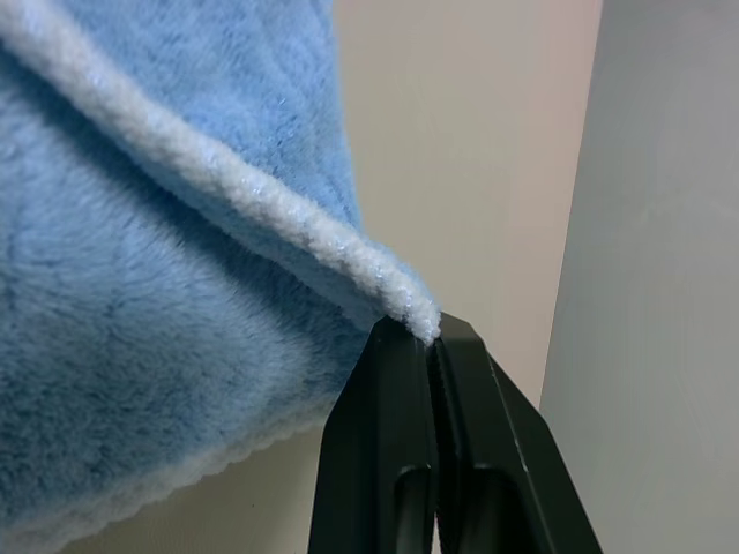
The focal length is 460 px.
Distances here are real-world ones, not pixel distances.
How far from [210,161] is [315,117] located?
1.13 inches

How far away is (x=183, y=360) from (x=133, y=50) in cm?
4.7

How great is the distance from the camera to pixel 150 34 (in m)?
0.07

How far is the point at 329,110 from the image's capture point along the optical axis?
89mm

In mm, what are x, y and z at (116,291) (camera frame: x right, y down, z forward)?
(-35, 2, 64)

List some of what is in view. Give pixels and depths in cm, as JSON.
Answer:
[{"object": "towel", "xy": [174, 290], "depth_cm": 6.9}]

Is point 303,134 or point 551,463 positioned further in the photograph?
point 303,134

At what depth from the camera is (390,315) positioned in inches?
3.11

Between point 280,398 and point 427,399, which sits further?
point 280,398

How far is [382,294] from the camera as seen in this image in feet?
0.25

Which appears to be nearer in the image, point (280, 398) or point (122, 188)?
point (122, 188)

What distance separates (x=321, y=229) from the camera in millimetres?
74

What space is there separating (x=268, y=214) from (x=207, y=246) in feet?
0.04

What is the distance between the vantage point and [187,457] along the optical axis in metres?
0.08

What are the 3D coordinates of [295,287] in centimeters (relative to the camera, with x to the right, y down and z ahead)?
(-1.3, 0.2, 8.4)

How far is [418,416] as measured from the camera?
0.06 meters

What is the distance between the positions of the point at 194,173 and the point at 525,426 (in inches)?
2.33

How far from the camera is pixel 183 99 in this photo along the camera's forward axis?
0.07 metres
